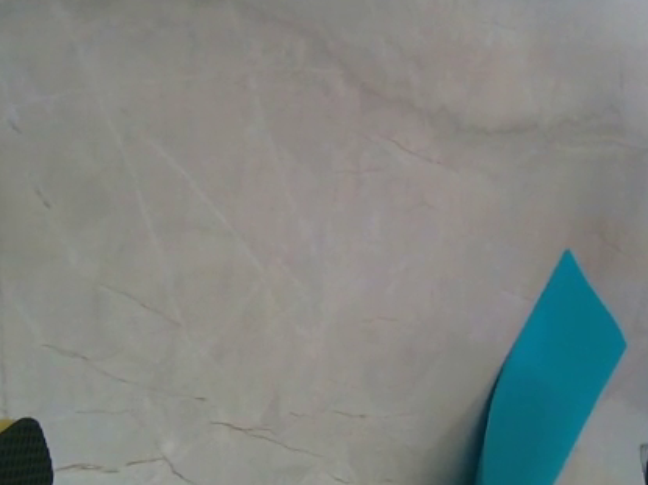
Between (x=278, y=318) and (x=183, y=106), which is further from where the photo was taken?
(x=278, y=318)

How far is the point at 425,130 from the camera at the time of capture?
20.1 centimetres

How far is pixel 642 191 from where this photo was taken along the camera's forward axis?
1.078 ft

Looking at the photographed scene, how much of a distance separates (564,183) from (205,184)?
0.594ft

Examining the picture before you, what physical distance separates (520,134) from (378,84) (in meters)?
0.083

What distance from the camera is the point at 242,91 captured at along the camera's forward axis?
154 millimetres

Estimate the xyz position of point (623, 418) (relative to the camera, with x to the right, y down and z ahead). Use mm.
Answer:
(189, 111, 383)

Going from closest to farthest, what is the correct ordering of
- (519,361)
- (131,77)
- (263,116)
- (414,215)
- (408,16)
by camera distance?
(131,77)
(263,116)
(408,16)
(414,215)
(519,361)

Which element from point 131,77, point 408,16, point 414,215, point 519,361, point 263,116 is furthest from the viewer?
point 519,361

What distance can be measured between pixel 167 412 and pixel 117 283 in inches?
1.54

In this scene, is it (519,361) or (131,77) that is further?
(519,361)

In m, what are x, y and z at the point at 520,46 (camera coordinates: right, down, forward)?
(0.075, -0.074, 0.227)

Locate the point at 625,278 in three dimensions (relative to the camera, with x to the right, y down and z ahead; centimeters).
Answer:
(16.8, 2.0, 33.7)

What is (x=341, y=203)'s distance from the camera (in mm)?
184

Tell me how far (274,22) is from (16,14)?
61mm

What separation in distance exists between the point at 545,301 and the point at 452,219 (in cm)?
8.9

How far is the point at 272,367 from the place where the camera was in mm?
181

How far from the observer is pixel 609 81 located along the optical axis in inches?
10.95

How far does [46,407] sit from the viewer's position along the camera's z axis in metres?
0.140

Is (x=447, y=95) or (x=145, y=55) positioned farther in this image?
(x=447, y=95)

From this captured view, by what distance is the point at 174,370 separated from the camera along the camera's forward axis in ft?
0.522

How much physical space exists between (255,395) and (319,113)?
8.3cm

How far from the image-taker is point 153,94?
139mm
